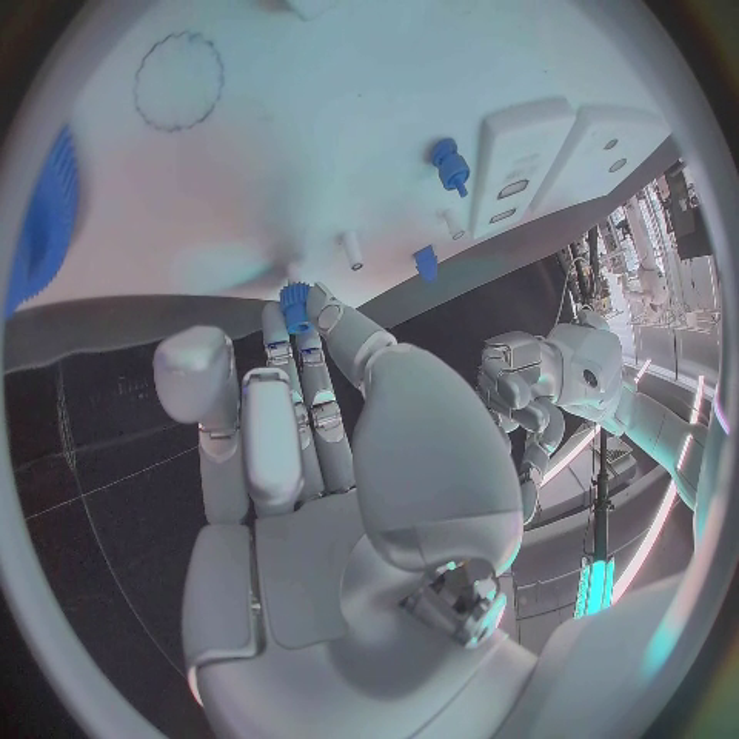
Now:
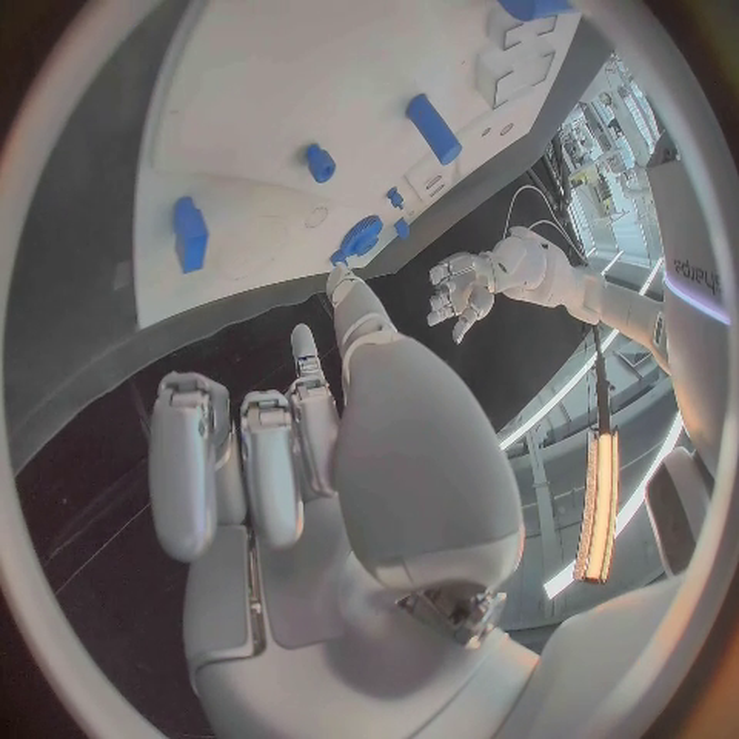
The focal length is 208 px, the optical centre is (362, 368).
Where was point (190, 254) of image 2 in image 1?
moved
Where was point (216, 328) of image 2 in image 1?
[54, 354]
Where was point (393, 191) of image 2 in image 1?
[450, 147]
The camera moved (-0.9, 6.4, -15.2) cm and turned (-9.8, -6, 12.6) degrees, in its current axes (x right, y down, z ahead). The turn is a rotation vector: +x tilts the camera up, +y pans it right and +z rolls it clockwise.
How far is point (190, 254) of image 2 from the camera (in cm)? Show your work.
Match in image 1: it moved, so can't triangulate
Depth ≈ 7.1 cm
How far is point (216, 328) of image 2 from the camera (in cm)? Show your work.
Match in image 1: (54, 354)
Lens distortion: too large to triangulate
Depth ≈ 20.9 cm
